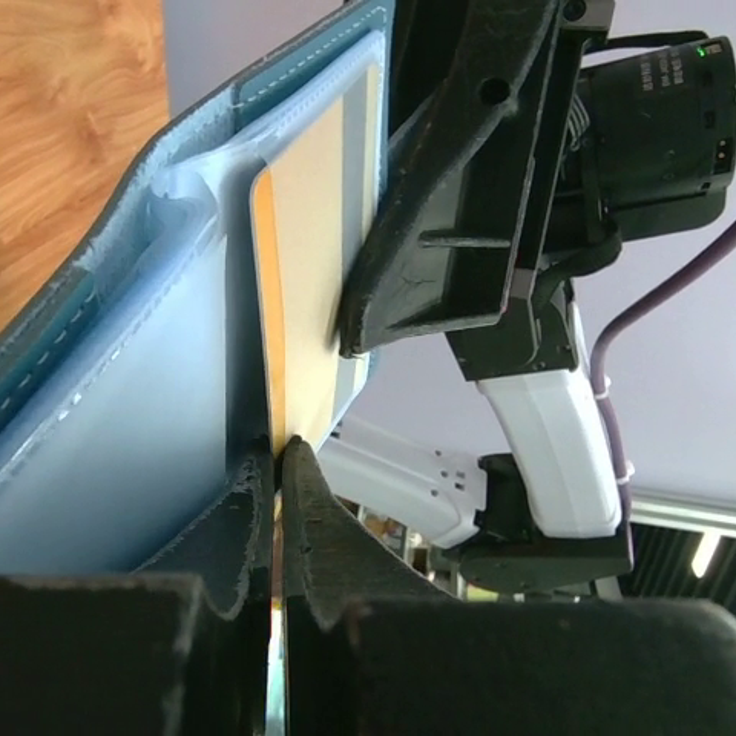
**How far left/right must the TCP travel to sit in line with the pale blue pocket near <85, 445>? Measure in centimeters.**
Left 2.3 centimeters.

